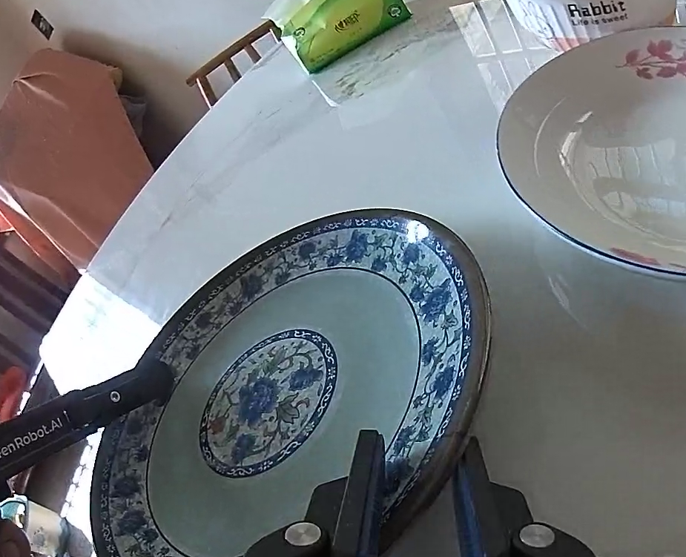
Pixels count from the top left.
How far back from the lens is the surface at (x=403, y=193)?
About 24.2 cm.
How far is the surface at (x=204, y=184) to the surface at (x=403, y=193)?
About 26.7 cm.
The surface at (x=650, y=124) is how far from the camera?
About 17.5 cm.
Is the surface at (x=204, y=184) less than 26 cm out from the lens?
No.
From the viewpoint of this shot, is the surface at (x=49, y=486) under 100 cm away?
No.
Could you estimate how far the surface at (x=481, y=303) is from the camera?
About 13.4 cm.
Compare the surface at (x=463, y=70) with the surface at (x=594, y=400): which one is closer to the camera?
The surface at (x=594, y=400).
